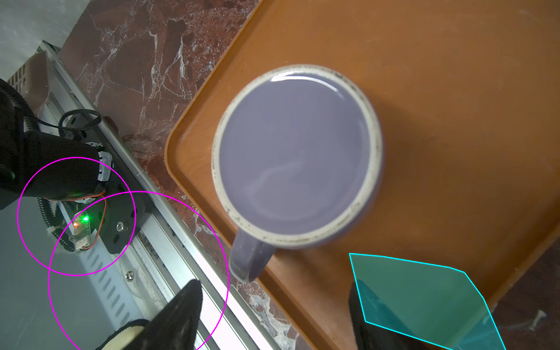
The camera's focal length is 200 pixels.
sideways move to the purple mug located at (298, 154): 1.2 centimeters to the right
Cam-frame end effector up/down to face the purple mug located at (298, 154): up
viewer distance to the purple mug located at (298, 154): 8.5 centimeters
